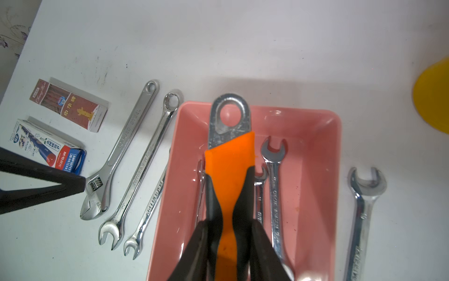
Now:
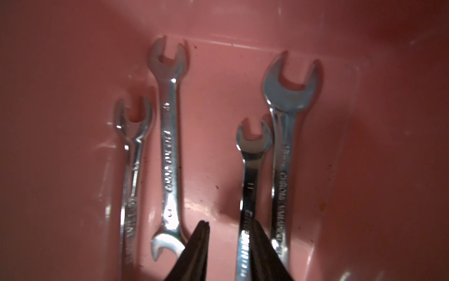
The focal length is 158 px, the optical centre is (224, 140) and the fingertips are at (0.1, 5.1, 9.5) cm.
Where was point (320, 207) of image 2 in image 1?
[296, 209]
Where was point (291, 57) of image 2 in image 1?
[272, 138]
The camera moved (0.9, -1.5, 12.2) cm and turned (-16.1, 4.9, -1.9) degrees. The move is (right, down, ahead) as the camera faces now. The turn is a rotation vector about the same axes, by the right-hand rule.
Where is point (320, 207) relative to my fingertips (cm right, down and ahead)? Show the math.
In image 1: (296, 209)
Lens distortion: small
With the camera's turn undone = (296, 209) rotated by (16.1, -4.9, 1.9) degrees = (274, 161)
Shift in x = 274 - 320 = -46 px
Pixels from centre = 274 - 224 = 50 px
Depth = (focal length * move right - pixels from centre * move ahead) / shift = (158 * 0.9 - 50 * 12.2) / (-46) = (142.2 - 610) / (-46) = -467.8 / (-46) = 10.2 cm
Right of the camera: about 6.3 cm
Down from the camera: about 4.1 cm
Offset = (right, down, depth) - fingertips = (6.3, 4.1, 10.2) - (0.1, 5.1, 9.5) = (6.2, -1.0, 0.7) cm
Would closing now pinch that exact spot? no
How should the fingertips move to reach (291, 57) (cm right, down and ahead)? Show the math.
In image 1: (272, 138)
Lens distortion: small, but non-square pixels can throw off triangulation
Depth by eye: about 9.7 cm
Right of the camera: about 4.1 cm
Down from the camera: about -4.8 cm
Offset = (right, down, depth) - fingertips = (4.1, -4.8, 9.7) - (0.1, 5.1, 9.5) = (4.0, -9.9, 0.2) cm
Would closing now pinch that exact spot? no
